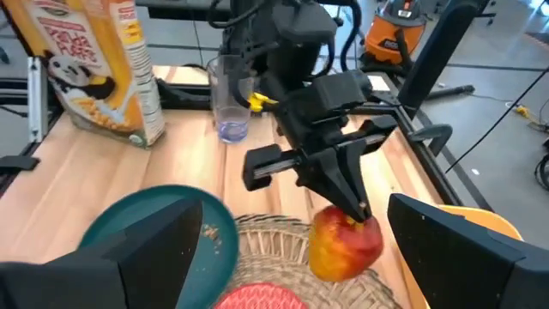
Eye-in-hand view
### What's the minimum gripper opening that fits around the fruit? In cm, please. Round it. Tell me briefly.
I'd estimate 7 centimeters.

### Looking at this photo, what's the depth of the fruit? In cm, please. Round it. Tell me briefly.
That's 26 centimeters.

